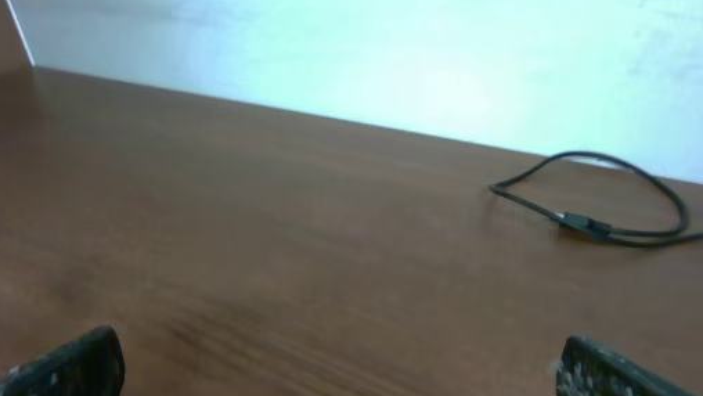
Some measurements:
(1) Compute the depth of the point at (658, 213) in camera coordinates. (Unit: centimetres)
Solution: 45.9 cm
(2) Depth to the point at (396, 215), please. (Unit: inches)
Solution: 17.9 in
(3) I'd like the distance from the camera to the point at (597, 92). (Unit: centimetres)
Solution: 50.9 cm
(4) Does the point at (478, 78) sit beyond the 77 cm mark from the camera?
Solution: no
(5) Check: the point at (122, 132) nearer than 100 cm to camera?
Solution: yes
